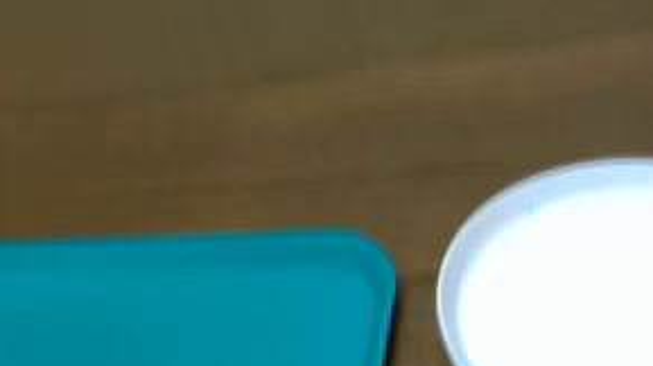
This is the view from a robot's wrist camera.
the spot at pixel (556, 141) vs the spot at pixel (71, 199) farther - the spot at pixel (71, 199)
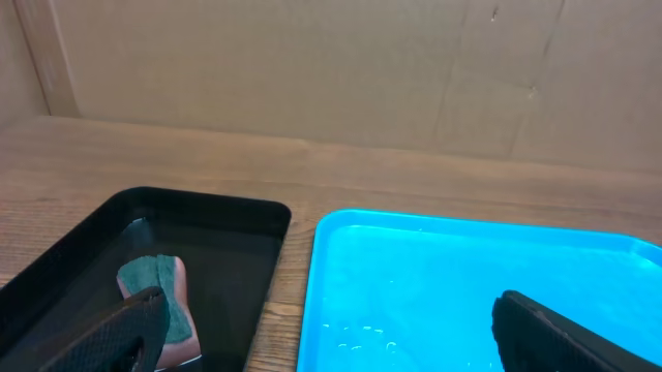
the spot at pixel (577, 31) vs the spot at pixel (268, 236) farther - the spot at pixel (577, 31)
